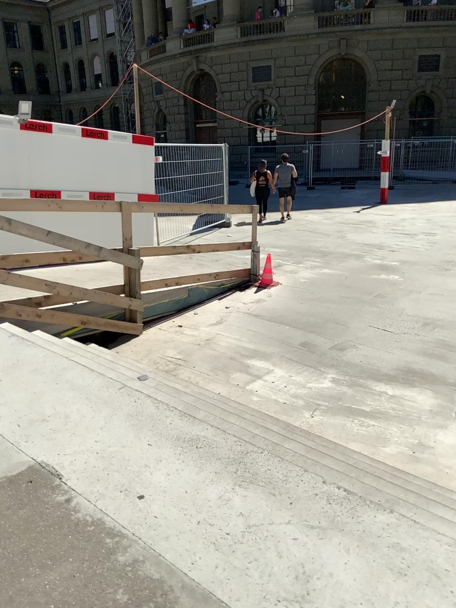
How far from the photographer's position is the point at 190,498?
6.53ft

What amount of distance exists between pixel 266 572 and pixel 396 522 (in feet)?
1.72

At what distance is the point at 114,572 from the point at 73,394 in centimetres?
133

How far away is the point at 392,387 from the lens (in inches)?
179

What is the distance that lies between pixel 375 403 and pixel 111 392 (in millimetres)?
2425

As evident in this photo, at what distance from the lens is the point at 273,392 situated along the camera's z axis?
4.73 m

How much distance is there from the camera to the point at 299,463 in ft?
8.44

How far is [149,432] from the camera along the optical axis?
243cm

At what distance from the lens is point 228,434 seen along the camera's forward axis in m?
2.42

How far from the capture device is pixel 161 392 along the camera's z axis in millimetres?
2934

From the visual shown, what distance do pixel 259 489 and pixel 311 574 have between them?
435mm

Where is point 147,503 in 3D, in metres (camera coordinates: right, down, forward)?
(-0.32, 0.79, 1.98)

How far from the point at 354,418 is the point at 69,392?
2.33 metres

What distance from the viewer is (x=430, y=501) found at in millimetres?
2172

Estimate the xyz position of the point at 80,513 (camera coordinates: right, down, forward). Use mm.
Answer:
(-571, 812, 1948)

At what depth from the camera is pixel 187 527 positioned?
6.07 ft

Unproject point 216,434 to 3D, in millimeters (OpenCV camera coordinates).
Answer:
(-61, 628, 2398)
